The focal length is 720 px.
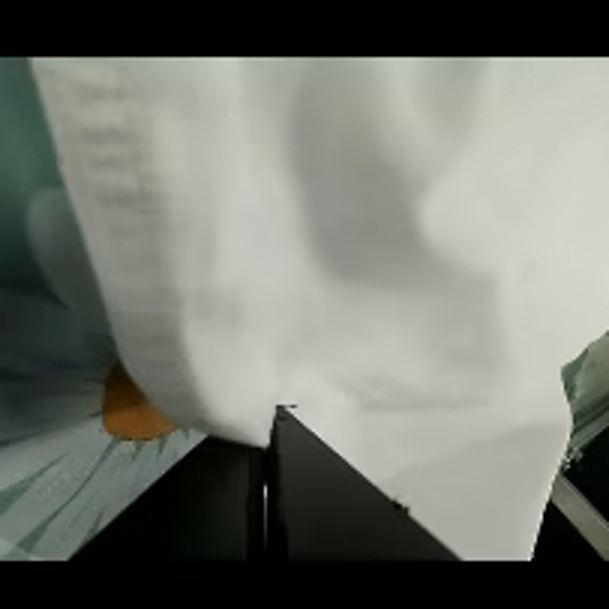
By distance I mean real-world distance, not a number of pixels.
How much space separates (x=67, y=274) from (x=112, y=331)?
0.019 meters

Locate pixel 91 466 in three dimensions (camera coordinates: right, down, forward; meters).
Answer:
(-0.047, 0.036, 0.157)

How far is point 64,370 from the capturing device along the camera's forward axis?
134 mm

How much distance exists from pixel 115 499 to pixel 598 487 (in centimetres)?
52.6

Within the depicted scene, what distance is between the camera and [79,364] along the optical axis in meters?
0.135

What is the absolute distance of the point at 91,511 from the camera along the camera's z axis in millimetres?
167

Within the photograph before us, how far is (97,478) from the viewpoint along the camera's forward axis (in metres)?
0.161

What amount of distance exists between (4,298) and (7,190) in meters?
0.019

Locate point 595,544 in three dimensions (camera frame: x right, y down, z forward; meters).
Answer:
(0.208, 0.172, 0.522)

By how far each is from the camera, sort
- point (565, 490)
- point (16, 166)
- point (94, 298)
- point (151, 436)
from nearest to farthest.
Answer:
point (16, 166)
point (94, 298)
point (151, 436)
point (565, 490)

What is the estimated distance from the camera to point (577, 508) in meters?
0.545

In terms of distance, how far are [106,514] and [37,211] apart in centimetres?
9.2

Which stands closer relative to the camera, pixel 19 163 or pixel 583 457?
pixel 19 163

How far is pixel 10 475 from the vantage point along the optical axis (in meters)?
0.139

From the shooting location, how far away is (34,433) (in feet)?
0.452

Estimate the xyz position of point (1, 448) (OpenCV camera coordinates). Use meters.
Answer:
(-0.057, 0.027, 0.134)

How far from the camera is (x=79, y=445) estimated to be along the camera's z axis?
149mm

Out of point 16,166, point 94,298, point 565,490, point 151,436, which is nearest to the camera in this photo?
point 16,166

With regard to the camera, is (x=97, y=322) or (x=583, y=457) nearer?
(x=97, y=322)

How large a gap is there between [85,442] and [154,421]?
0.018m

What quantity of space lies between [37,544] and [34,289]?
7.2 centimetres

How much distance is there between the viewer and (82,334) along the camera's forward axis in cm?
13.1
